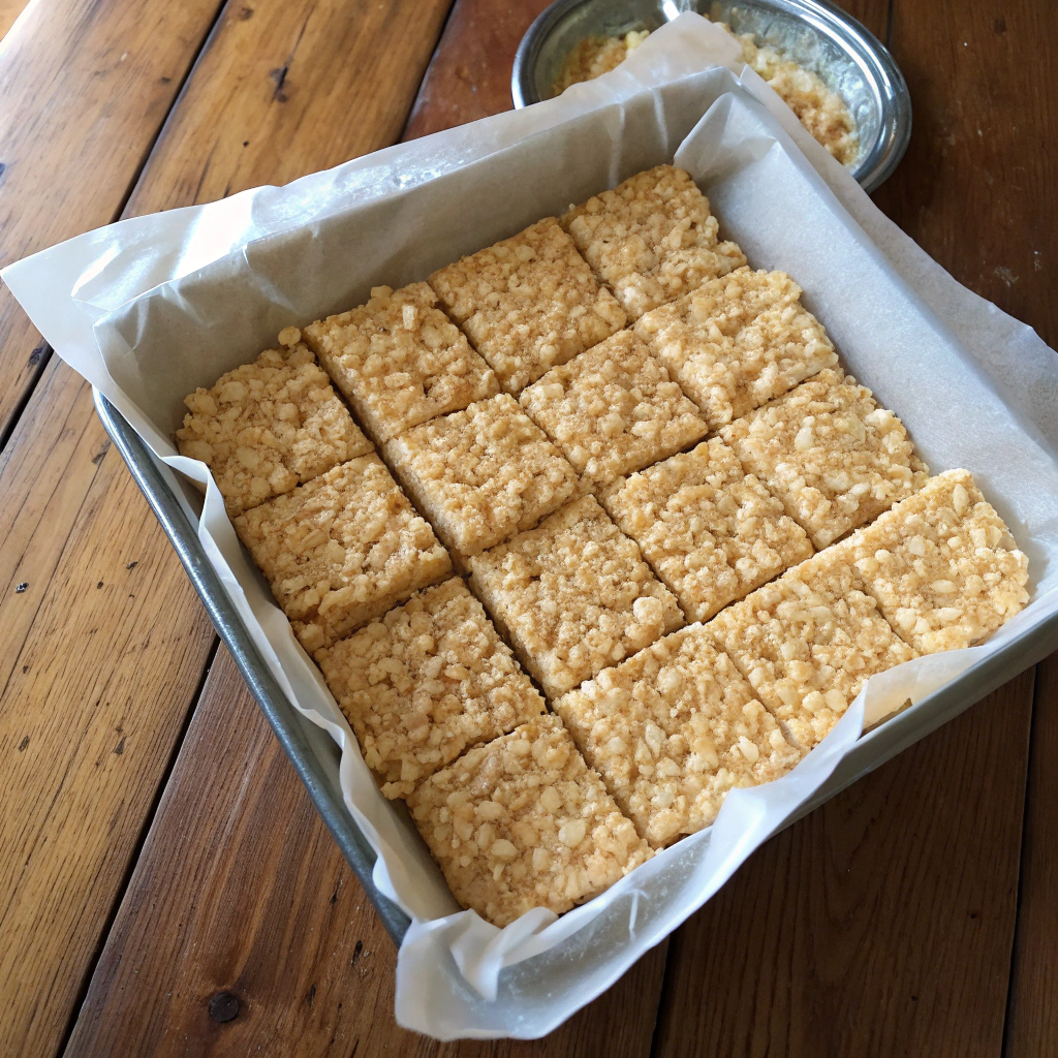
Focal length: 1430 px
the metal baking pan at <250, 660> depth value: 43.4 cm.
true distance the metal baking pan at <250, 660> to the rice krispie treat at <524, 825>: 9.7 cm.
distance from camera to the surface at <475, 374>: 51.5 cm.
